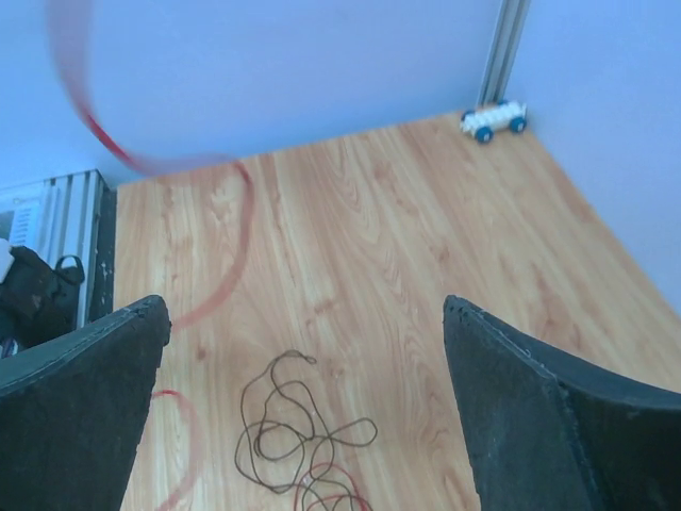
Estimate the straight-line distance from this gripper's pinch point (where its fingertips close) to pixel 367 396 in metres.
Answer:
0.41

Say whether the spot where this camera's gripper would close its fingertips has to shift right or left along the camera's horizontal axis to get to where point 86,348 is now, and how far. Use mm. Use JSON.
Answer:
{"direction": "left", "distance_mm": 42}

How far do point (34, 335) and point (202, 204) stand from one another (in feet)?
0.98

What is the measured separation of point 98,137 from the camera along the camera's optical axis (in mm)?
725

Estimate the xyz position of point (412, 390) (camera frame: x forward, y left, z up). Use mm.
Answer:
(538, -83, -157)

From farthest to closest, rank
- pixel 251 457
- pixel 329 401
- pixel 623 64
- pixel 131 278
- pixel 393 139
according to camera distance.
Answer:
pixel 393 139, pixel 131 278, pixel 623 64, pixel 329 401, pixel 251 457

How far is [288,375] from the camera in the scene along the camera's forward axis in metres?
0.55

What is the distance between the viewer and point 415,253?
2.136 ft

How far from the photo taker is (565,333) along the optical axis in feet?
1.88

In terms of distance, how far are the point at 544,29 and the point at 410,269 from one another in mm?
425

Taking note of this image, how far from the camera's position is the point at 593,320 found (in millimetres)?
581

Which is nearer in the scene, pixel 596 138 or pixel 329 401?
pixel 329 401

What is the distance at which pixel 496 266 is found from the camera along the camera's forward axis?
2.078 ft

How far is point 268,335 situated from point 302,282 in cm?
8.9

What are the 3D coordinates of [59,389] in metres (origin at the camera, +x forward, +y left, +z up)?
(0.085, 0.054, -0.026)

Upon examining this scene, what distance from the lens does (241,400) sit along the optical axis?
1.757 ft

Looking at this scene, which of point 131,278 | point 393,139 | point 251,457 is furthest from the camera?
point 393,139

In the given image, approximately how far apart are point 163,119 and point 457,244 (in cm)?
50.4

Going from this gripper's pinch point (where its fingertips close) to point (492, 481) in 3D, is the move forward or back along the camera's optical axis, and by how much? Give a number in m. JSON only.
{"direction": "back", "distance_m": 0.040}

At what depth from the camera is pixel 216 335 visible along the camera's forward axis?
586 mm

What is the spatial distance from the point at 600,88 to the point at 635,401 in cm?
67.6

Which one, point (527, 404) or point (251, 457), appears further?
point (251, 457)

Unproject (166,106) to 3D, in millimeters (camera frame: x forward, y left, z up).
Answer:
(714, 279, 237)

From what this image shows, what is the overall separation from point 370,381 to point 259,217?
0.31 metres

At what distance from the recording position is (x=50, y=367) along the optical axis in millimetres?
85

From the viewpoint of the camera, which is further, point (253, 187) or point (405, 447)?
point (253, 187)

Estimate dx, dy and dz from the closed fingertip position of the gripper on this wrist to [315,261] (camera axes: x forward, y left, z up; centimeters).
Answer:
(50.0, 2.4, 0.9)
